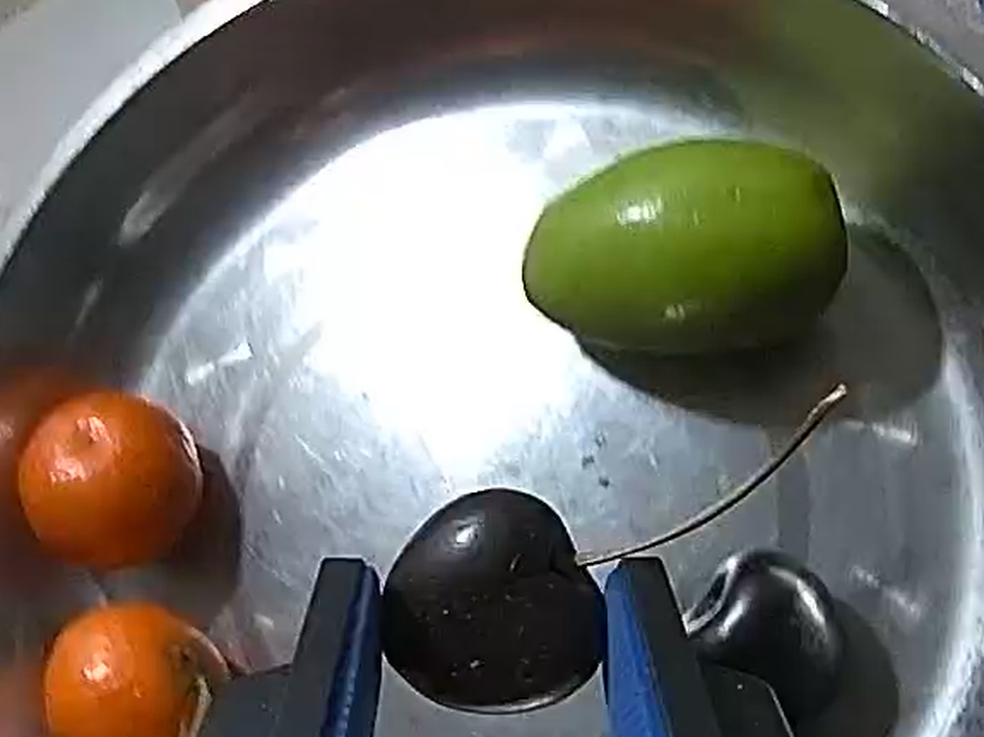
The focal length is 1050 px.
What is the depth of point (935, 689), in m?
0.159
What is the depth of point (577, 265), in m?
0.176
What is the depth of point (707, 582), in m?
0.179
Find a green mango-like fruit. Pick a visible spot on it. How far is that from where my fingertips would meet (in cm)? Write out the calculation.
Where the fingertips would meet: pixel (488, 610), depth ≈ 12.9 cm
Green mango-like fruit: pixel (699, 245), depth ≈ 16.4 cm
Ahead = object depth − fingertip depth = 16.4 − 12.9 = 3.5 cm
Right of the fingertips ≈ 3.4 cm
Down from the fingertips ≈ -4.9 cm
Distance = √(ahead² + right² + down²) = √(3.5² + 3.4² + (-4.9)²) = 6.9 cm
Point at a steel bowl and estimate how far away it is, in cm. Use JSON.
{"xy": [279, 236], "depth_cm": 22.7}
